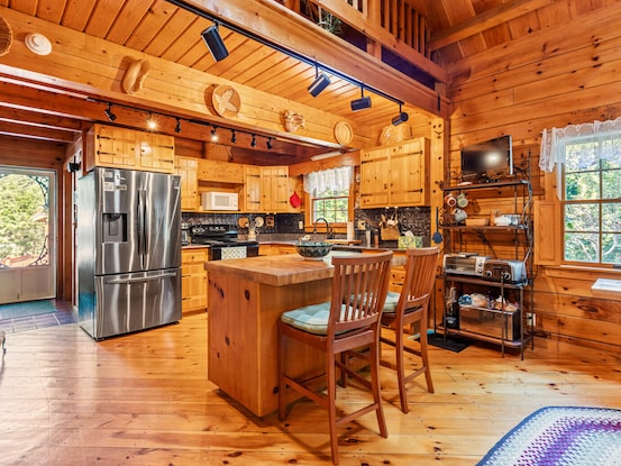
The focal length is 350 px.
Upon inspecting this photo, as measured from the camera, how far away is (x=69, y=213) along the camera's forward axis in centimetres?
547

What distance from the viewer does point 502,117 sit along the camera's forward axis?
12.4ft

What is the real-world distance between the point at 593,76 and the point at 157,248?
4.73 metres

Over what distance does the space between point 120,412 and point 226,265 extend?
1.18 m

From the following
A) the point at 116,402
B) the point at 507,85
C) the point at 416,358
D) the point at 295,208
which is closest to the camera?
the point at 116,402

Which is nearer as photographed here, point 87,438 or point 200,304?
point 87,438

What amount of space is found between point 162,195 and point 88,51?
190 cm

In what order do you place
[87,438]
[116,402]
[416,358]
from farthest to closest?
[416,358] → [116,402] → [87,438]

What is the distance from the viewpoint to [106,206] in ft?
12.0

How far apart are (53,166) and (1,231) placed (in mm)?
1254

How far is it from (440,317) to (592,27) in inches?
123

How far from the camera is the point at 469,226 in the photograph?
3652 mm

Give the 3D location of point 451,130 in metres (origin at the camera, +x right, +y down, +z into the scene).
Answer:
(1.66, -1.21, 4.18)

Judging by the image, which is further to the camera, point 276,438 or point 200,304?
point 200,304

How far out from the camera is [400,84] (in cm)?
352

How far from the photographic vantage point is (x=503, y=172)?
350cm

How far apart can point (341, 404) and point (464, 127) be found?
3.30 metres

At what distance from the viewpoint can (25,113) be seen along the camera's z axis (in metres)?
3.88

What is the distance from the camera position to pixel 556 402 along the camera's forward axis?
2418 mm

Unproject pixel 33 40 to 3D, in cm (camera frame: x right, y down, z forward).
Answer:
(-178, -123, 218)

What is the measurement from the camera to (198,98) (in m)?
3.04

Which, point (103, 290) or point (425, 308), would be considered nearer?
point (425, 308)

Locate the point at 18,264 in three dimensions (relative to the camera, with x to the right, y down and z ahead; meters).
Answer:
(-4.65, 0.50, 5.42)
